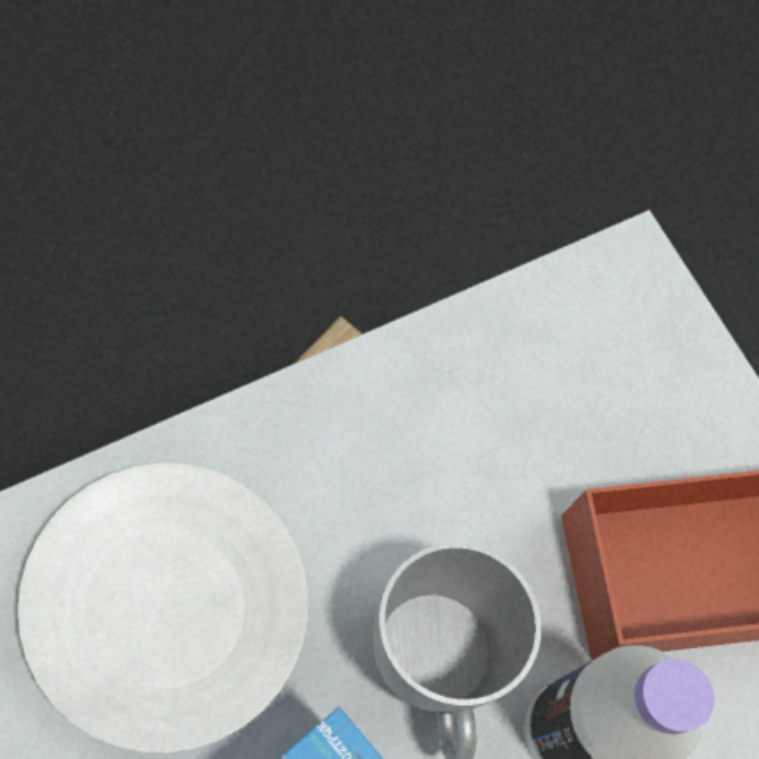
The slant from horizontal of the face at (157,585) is 0 deg.
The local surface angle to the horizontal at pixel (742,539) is 0 deg.
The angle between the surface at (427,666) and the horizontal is 0 deg.
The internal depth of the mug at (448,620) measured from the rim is 0.088 m.
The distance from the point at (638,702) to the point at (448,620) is 0.177 m.
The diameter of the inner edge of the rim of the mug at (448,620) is 0.074 m.
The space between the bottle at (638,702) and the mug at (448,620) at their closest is 0.020 m.
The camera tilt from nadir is 22 deg.
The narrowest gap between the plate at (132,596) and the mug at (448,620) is 0.037 m.
